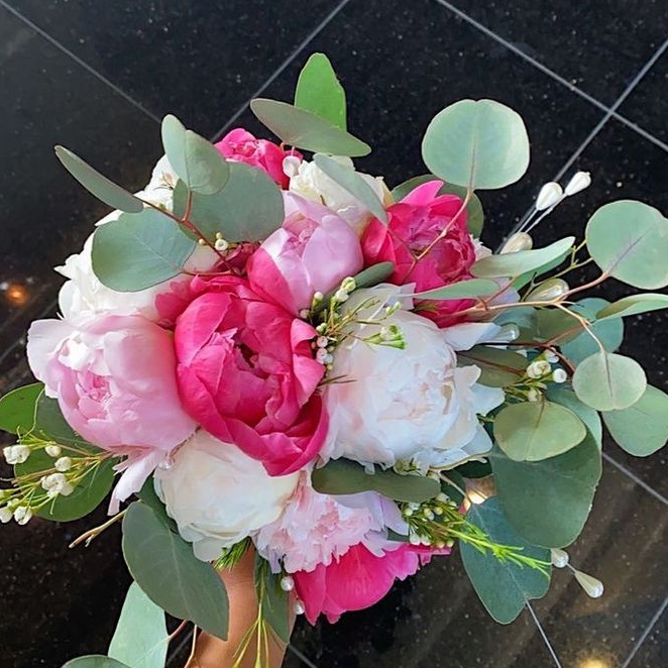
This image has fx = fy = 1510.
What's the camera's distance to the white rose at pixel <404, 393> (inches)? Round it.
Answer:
27 inches
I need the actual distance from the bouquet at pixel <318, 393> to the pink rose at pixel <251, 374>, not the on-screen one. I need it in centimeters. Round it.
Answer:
4 centimeters
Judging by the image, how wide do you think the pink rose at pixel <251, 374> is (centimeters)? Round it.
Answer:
7 centimeters
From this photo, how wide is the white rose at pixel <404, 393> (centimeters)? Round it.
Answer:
10 centimeters
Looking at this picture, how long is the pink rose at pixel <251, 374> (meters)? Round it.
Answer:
0.10 meters
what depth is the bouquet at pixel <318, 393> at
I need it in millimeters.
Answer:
710 millimeters
